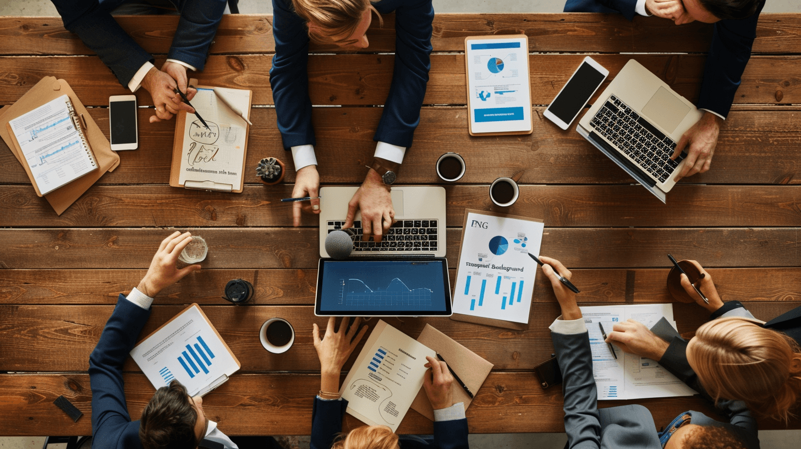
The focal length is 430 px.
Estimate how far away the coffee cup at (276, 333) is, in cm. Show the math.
Edges: (276, 317), (276, 353)
Real size parallel to the image plane ~ 13.1 cm
Apparent size = 353 - 317 = 36 px
Distance = focal length * real size / apparent size = 430 * 13.1 / 36 = 156.5 cm
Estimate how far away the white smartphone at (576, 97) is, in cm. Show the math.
Edges: (598, 63), (554, 123)
Real size parallel to the image plane ~ 27.8 cm
Apparent size = sqrt((598 - 554)**2 + (123 - 63)**2) = 74 px
Distance = focal length * real size / apparent size = 430 * 27.8 / 74 = 161.5 cm
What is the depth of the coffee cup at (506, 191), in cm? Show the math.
Edges: (489, 191), (519, 191)
Real size parallel to the image plane ~ 11.0 cm
Apparent size = 519 - 489 = 30 px
Distance = focal length * real size / apparent size = 430 * 11.0 / 30 = 157.7 cm
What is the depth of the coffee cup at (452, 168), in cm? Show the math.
Edges: (435, 166), (465, 166)
Real size parallel to the image plane ~ 11.0 cm
Apparent size = 465 - 435 = 30 px
Distance = focal length * real size / apparent size = 430 * 11.0 / 30 = 157.7 cm
